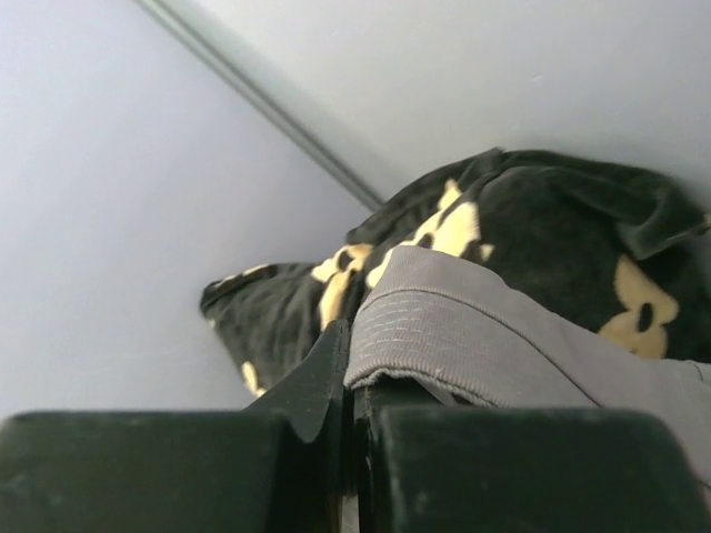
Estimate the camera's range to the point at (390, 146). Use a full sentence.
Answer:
The camera sees the point at (390, 146) at a depth of 64.2 cm.
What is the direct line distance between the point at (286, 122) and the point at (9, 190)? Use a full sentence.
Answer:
The 3D distance between the point at (286, 122) and the point at (9, 190) comes to 39.7 cm.
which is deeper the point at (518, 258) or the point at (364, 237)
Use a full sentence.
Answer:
Ranking the point at (518, 258) and the point at (364, 237) by depth, the farther comes out as the point at (364, 237).
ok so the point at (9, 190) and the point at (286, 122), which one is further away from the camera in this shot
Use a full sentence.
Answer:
Of the point at (9, 190) and the point at (286, 122), the one sitting further away is the point at (286, 122).
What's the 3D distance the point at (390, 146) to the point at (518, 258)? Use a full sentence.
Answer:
The actual distance between the point at (390, 146) and the point at (518, 258) is close to 34.0 cm.
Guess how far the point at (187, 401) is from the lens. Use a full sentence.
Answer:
The estimated depth of the point at (187, 401) from the camera is 78.7 cm.
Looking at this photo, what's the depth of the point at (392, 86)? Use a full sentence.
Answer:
Looking through the camera, the point at (392, 86) is about 50.9 cm away.
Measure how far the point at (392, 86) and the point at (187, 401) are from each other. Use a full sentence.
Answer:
The 3D distance between the point at (392, 86) and the point at (187, 401) comes to 59.0 cm.
